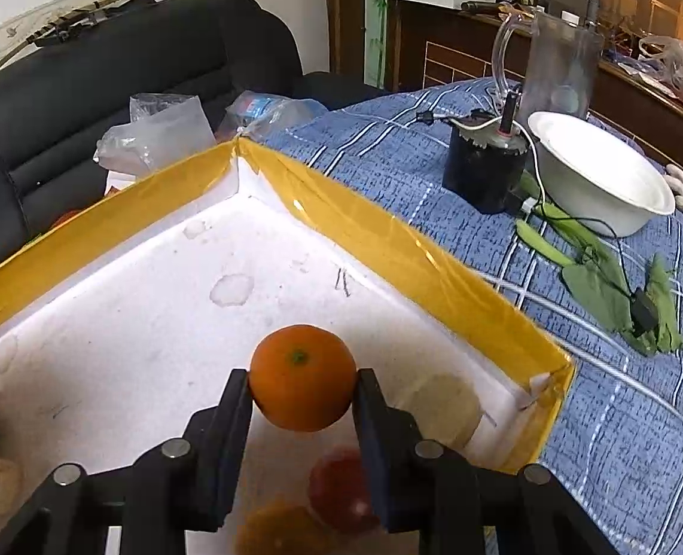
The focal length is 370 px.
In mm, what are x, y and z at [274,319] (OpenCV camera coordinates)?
(-33, 20, 179)

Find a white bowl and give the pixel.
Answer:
[603,181]

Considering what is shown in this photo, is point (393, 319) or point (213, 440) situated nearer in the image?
point (213, 440)

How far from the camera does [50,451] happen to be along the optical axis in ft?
0.384

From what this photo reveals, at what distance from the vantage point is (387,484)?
7.0 centimetres

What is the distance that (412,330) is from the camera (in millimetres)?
178

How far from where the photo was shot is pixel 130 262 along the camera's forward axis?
0.196 metres

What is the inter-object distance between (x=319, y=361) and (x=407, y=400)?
46 millimetres

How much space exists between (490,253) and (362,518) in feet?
0.550

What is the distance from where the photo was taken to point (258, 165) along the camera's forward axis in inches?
8.56

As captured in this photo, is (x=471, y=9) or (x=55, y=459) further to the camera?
(x=471, y=9)

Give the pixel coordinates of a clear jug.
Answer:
(561, 67)

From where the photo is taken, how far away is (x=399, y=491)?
68mm

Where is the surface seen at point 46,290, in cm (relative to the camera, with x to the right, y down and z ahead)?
(-17.0, 0.6, 16.4)

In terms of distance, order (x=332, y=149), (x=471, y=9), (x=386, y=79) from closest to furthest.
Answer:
(x=332, y=149) → (x=471, y=9) → (x=386, y=79)

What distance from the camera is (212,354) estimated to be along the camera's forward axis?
16.3 centimetres

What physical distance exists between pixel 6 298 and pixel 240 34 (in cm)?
96.5

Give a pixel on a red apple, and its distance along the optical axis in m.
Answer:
(343, 483), 0.107 m

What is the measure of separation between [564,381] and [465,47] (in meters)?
0.902

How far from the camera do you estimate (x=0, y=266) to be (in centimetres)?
13.4
